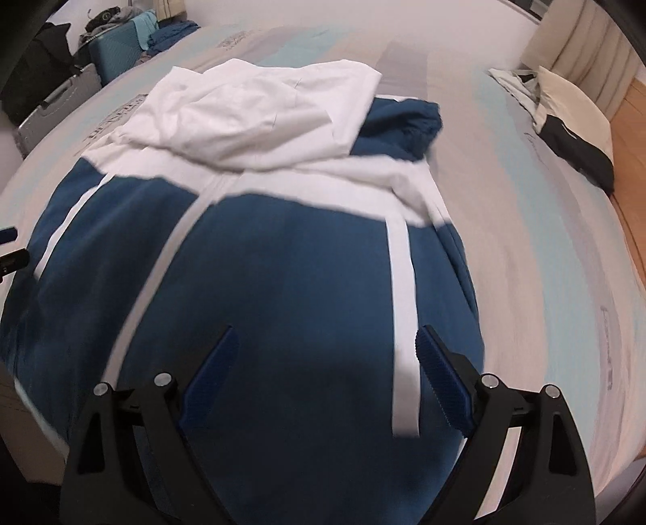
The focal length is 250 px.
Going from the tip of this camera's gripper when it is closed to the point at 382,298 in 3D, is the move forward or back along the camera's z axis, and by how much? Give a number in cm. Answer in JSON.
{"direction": "forward", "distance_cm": 3.6}

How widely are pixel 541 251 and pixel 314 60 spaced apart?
0.658 metres

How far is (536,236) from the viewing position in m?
0.272

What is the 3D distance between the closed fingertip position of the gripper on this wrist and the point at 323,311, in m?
0.028

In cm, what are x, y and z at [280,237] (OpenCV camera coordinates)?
(-3.6, -1.9, 17.9)

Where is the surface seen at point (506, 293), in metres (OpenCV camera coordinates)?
(0.191, 0.033, 0.218)

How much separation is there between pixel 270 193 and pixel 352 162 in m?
0.094

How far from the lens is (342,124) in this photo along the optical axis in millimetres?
239

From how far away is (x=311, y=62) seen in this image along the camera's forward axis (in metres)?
0.484

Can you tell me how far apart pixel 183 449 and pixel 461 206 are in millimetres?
332

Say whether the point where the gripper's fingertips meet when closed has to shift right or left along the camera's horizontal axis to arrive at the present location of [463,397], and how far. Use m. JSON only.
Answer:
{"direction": "right", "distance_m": 0.044}

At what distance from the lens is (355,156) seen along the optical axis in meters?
0.249

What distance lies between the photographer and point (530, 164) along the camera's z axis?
38.9cm

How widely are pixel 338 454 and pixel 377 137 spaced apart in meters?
0.302

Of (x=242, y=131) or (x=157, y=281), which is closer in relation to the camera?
(x=157, y=281)

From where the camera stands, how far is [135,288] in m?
0.146

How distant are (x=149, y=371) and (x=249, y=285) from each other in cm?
9.3

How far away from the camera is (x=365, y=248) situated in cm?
18.5

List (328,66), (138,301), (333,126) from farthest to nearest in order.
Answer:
(328,66)
(333,126)
(138,301)

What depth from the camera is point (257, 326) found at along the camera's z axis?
146 mm

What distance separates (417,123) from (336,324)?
254 millimetres

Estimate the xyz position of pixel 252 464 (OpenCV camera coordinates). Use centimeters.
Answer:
(-4.4, 11.5, 10.3)

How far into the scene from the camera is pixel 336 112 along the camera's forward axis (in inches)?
9.69

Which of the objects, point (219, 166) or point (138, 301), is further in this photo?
point (219, 166)

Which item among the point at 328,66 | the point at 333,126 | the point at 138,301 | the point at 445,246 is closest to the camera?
the point at 138,301

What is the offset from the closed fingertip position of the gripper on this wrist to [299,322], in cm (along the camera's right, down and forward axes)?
(-1.9, 0.0, 2.1)

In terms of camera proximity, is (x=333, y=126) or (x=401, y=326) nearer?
(x=401, y=326)
